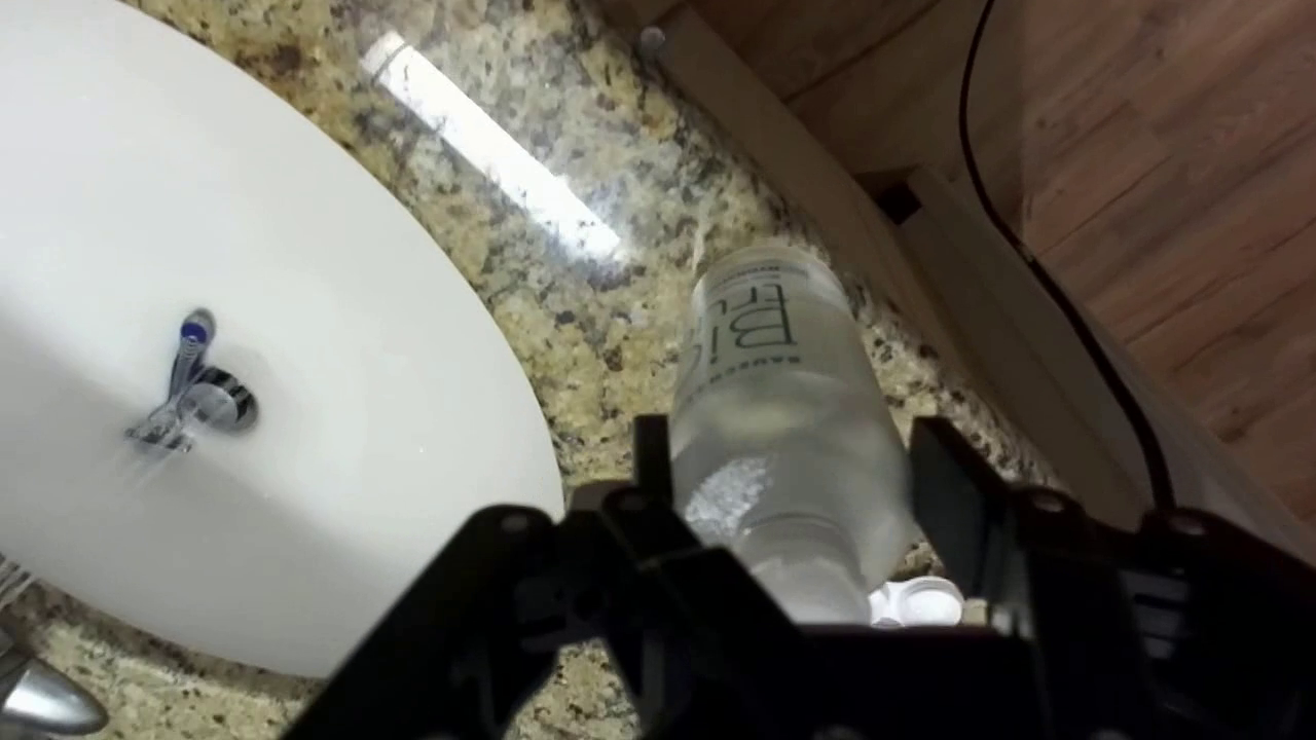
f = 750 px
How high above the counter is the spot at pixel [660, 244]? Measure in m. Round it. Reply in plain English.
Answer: Its height is 0.00 meters.
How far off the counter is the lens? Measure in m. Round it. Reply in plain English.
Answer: The camera is at 0.27 meters.
